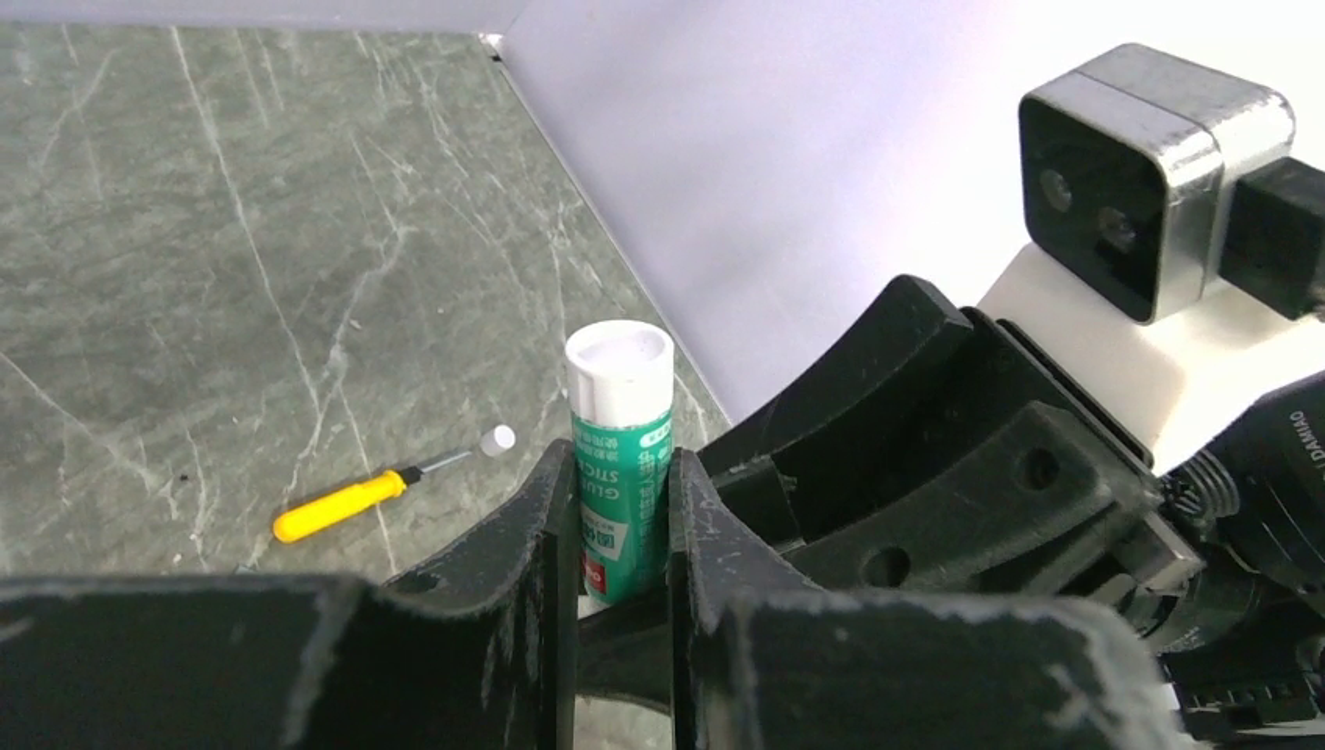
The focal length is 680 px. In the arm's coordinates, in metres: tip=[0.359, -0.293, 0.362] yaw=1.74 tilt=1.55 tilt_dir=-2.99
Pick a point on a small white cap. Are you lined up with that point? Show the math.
Small white cap: at (619, 350)
Where the gripper would land if lowered straight down: (194, 702)
Offset right in the image ≈ -0.028 m (measured parallel to the ground, though from here the point appears right of the landing spot)
Offset up in the image ≈ -0.002 m
Image right, in the arm's axes = (cos(yaw), sin(yaw)) = (cos(1.74), sin(1.74)) = (-0.168, 0.986)
Image up, in the arm's axes = (-sin(yaw), cos(yaw)) = (-0.986, -0.168)
Move = offset right · image right + offset up · image up = -0.028 · (-0.168, 0.986) + (-0.002) · (-0.986, -0.168) = (0.007, -0.027) m
Goal = tip + move = (0.359, -0.293) + (0.007, -0.027) = (0.366, -0.320) m
Length of the move = √(0.007² + (-0.027)²) = 0.028 m
Lined up (within 0.02 m)? 0.028 ≥ 0.02, so no
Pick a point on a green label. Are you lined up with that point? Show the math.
Green label: at (622, 457)
Where the gripper would land if lowered straight down: (194, 702)
Offset right in the image ≈ -0.018 m (measured parallel to the ground, though from here the point appears right of the landing spot)
Offset up in the image ≈ -0.015 m (measured parallel to the ground, though from here the point appears above the landing spot)
Image right, in the arm's axes = (cos(yaw), sin(yaw)) = (cos(1.74), sin(1.74)) = (-0.168, 0.986)
Image up, in the arm's axes = (-sin(yaw), cos(yaw)) = (-0.986, -0.168)
Move = offset right · image right + offset up · image up = -0.018 · (-0.168, 0.986) + (-0.015) · (-0.986, -0.168) = (0.018, -0.015) m
Goal = tip + move = (0.359, -0.293) + (0.018, -0.015) = (0.377, -0.308) m
Length of the move = √(0.018² + (-0.015)²) = 0.023 m
Lined up (within 0.02 m)? 0.023 ≥ 0.02, so no
